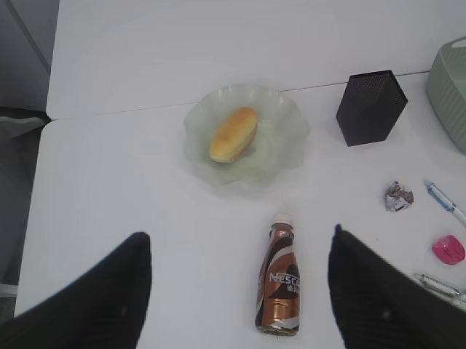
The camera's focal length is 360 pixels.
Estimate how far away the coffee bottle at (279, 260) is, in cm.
49.4
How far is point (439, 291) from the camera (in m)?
0.52
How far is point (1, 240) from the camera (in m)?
1.22
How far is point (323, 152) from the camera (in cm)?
64.9
